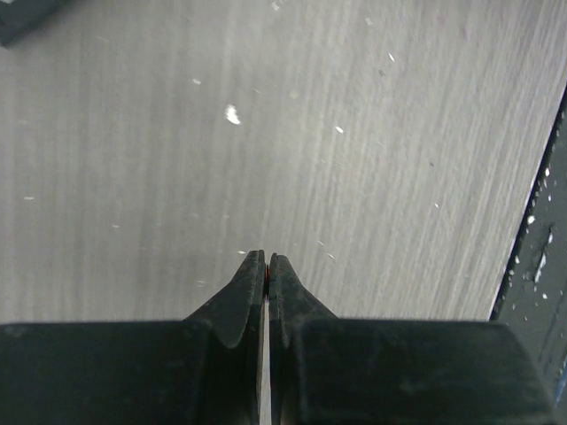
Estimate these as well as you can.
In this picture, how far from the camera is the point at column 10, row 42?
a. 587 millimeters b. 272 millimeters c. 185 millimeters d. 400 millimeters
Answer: c. 185 millimeters
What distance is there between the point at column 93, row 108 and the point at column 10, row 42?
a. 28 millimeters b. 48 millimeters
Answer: b. 48 millimeters
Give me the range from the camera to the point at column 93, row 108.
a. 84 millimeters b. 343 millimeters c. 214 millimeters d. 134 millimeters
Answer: c. 214 millimeters
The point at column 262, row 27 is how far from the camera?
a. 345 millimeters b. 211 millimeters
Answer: b. 211 millimeters
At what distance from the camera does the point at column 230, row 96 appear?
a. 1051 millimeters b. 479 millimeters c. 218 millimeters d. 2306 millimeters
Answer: c. 218 millimeters
